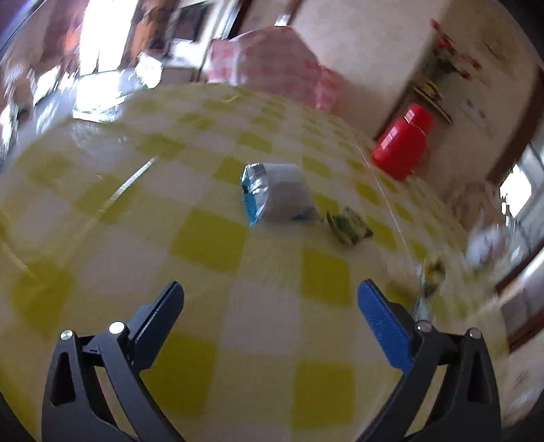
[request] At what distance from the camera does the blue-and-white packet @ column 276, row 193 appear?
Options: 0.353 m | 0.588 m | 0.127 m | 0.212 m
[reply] 0.212 m
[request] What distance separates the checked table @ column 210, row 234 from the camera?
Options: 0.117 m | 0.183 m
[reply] 0.183 m
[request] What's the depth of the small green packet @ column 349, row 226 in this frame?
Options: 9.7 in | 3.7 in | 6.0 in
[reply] 9.7 in
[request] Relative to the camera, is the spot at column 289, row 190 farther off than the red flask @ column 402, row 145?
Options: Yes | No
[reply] No
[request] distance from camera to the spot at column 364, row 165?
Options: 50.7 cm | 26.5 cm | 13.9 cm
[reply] 50.7 cm
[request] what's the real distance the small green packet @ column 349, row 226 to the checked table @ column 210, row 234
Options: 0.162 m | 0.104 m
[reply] 0.162 m
